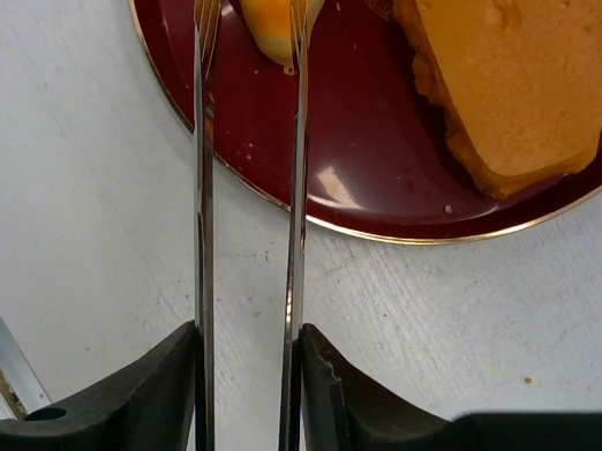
(1) Are my fingertips within 30 cm of the slice at <527, 75>?
Solution: yes
(2) Give the lateral move that would center the gripper on the dark red plate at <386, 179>. In centimetres, please.
Solution: right: 7.0 cm
(3) Going 19 cm along the direction the fingers point: short of the dark red plate still?
Solution: no
